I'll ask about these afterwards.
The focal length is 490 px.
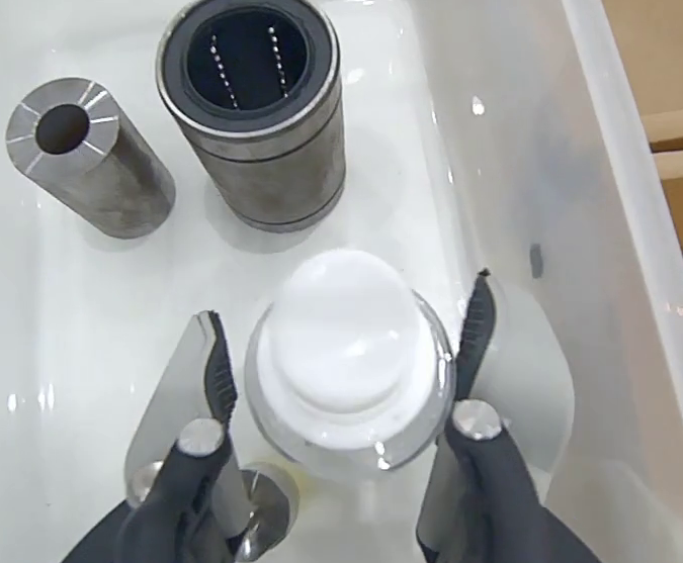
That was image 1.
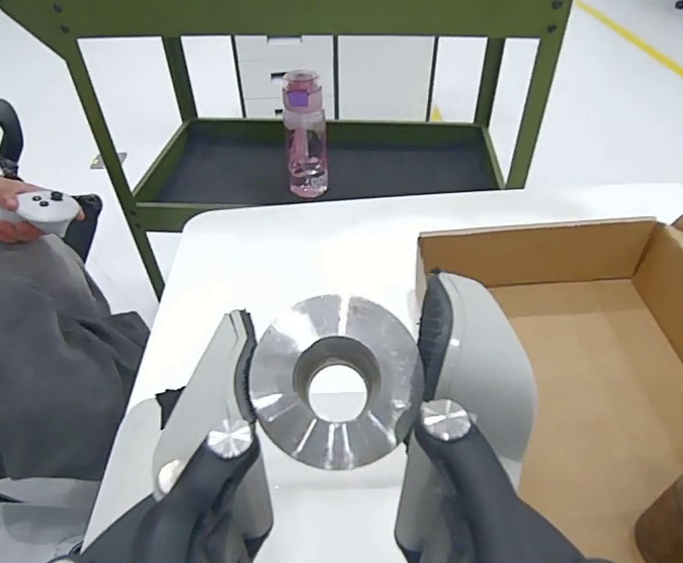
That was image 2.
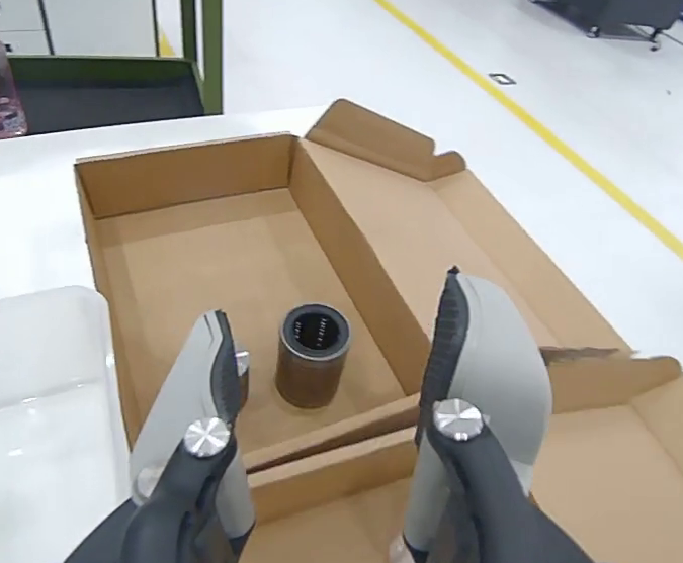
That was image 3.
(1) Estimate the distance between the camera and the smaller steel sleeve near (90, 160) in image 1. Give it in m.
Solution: 0.154m.
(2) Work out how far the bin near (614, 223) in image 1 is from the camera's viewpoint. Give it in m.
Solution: 0.096m.
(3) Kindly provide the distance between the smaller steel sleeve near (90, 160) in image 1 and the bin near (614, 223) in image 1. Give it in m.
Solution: 0.149m.
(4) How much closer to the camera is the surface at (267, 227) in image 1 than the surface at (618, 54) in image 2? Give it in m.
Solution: 2.459m.
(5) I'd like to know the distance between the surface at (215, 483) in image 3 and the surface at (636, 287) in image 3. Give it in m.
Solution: 1.723m.
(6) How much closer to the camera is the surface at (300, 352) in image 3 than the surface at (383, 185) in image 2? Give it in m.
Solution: 0.613m.
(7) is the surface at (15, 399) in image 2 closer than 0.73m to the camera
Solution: Yep.
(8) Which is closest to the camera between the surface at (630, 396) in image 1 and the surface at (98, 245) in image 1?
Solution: The surface at (630, 396) in image 1.
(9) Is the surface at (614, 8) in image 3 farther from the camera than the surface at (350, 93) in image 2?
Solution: Yep.
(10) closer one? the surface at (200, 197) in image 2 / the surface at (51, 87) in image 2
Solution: The surface at (200, 197) in image 2.
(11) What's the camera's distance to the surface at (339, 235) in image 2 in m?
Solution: 0.535m.
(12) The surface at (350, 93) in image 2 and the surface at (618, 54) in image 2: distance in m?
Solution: 1.720m.
